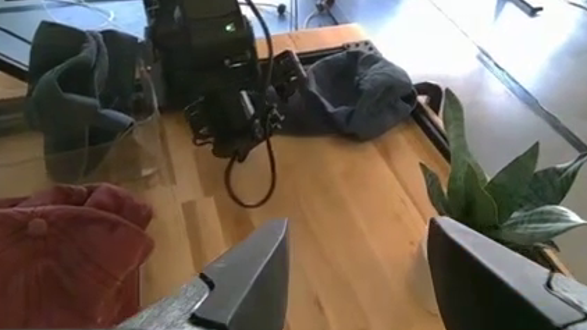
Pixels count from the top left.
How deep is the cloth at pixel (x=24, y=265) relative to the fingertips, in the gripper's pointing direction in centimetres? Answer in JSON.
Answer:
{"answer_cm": 24.7}
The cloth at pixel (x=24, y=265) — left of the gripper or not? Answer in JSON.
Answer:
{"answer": true}
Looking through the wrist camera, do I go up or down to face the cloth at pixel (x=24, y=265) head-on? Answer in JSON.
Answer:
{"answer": "down"}
